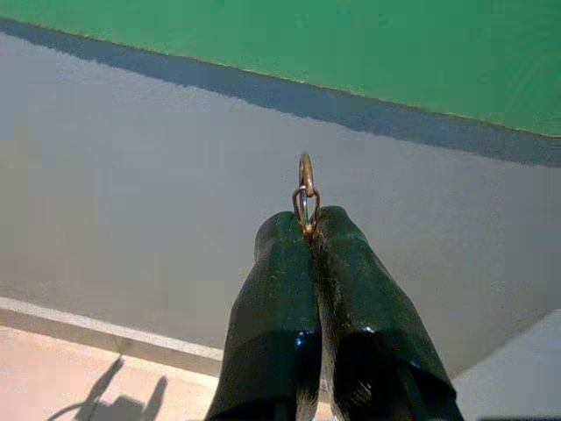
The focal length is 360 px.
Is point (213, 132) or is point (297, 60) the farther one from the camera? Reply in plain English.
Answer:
Point (213, 132), by depth.
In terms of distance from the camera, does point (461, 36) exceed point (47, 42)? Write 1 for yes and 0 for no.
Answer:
0
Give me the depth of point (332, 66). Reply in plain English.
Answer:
About 27 cm.
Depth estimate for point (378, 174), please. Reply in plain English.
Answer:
34 cm.
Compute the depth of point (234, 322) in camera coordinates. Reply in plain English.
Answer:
Point (234, 322) sits about 6 cm away.
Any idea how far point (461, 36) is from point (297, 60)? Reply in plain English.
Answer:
It's about 12 cm.
